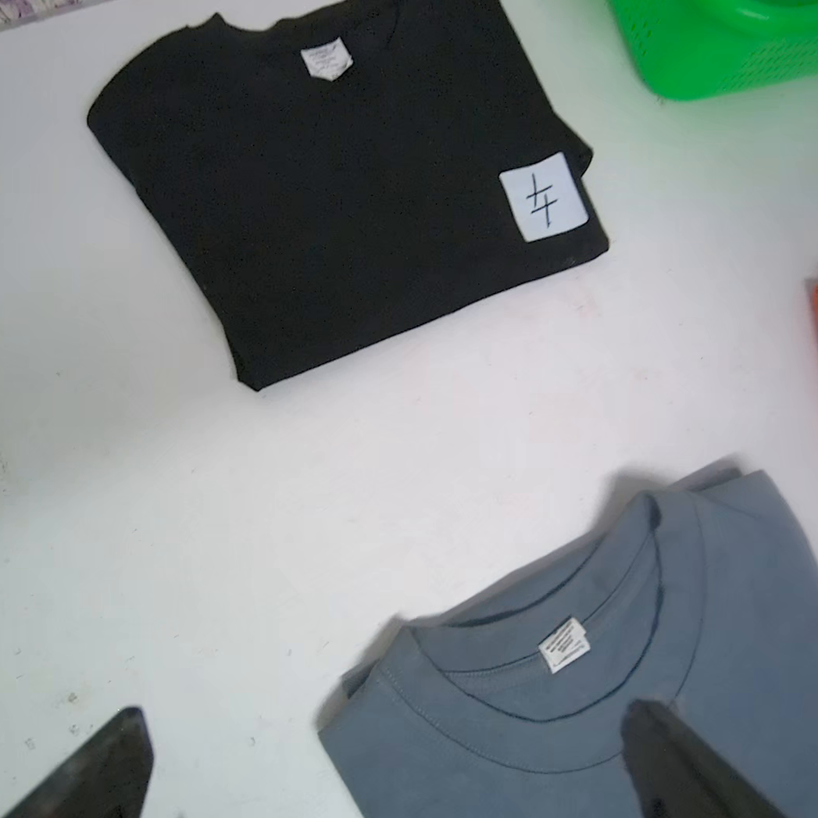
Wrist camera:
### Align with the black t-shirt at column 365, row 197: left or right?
left

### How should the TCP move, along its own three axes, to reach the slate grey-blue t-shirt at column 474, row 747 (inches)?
right: 1.7 in, down: 7.2 in, forward: 4.7 in

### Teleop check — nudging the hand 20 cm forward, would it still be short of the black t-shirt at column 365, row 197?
yes

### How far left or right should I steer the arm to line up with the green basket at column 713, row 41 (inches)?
right: 7.7 in

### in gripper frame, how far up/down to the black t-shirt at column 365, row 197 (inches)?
up: 2.4 in

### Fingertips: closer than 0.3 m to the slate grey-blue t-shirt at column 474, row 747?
yes

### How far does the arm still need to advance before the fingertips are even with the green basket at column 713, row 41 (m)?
around 0.326 m

